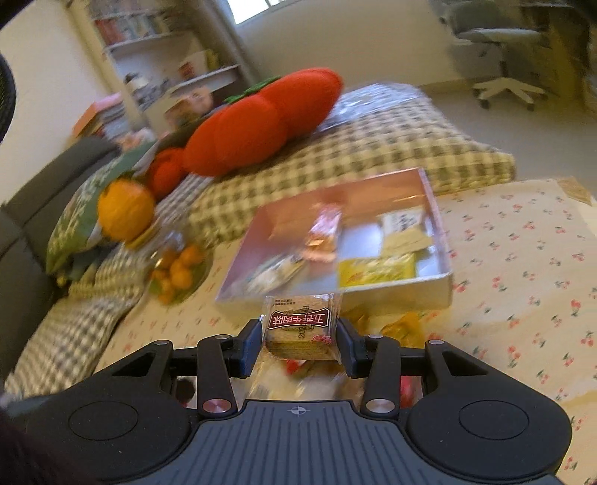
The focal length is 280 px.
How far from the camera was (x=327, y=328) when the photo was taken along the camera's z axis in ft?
0.42

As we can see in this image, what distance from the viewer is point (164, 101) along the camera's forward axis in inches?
45.82

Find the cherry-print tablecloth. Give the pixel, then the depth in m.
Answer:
(522, 280), 0.205 m

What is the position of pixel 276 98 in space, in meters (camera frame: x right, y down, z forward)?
(-0.038, -0.267, 0.413)

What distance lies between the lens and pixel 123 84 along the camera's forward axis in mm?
1092

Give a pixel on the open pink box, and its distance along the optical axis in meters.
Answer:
(444,284), 0.209 meters

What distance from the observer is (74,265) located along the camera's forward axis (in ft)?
2.07

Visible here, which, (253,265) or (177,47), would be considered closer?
(253,265)

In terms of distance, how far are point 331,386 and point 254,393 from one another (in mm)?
93

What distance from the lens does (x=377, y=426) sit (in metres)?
0.05

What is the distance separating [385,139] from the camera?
38.4 cm

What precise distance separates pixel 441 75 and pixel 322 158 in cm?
193.6

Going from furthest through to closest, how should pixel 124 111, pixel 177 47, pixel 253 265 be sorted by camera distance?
pixel 177 47 → pixel 124 111 → pixel 253 265

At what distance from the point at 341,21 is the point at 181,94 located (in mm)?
1284

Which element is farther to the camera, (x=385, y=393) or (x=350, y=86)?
(x=350, y=86)

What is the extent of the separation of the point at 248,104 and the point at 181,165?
43.2 centimetres

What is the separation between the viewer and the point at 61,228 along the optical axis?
50.5 centimetres

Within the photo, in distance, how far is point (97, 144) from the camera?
0.87 m

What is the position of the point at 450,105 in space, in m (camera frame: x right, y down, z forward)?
(0.981, -0.984, 1.418)

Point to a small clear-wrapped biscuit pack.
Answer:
(300, 327)
